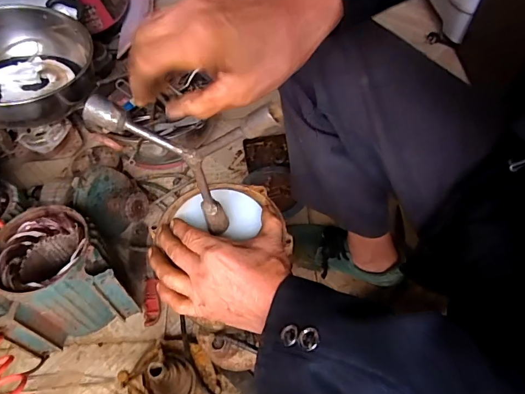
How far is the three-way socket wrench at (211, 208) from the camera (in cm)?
37.5
